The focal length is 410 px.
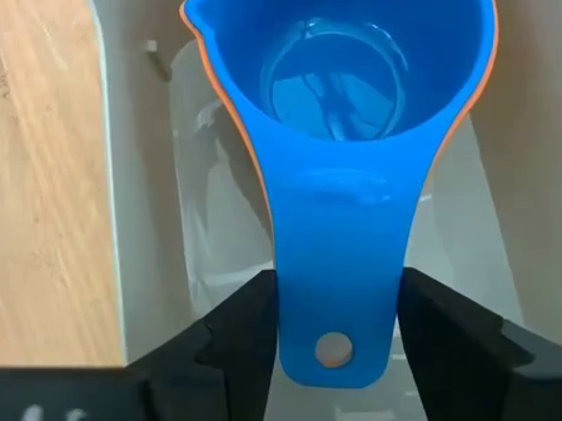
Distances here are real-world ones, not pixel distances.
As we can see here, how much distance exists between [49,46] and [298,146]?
0.468 feet

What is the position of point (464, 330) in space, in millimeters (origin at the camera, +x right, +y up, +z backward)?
(32, -21, -68)

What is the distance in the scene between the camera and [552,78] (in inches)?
4.74

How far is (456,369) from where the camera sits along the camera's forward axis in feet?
0.232

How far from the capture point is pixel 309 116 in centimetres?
12.8

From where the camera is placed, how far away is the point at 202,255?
0.154 m

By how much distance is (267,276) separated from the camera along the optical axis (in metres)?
0.098

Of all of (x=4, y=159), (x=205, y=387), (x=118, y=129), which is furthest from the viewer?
(x=4, y=159)

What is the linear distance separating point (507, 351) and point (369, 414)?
93mm

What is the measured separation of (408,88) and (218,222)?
0.083 metres

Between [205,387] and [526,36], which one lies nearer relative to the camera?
[205,387]

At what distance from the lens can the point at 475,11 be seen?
0.302ft

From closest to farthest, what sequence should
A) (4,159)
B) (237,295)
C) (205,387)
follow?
1. (205,387)
2. (237,295)
3. (4,159)

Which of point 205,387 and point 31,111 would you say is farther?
point 31,111

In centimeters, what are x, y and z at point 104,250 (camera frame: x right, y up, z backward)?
(-6.6, -1.5, -15.4)

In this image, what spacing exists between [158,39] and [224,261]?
8.7cm

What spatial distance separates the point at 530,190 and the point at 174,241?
12.5 cm

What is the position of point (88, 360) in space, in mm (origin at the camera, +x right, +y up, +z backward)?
(-69, -54, -146)

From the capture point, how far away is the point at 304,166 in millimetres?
89

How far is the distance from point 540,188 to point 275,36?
3.93 inches

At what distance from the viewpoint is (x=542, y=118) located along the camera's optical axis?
128mm

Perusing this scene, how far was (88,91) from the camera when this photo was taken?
16.8 cm

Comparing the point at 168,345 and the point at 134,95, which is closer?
the point at 168,345
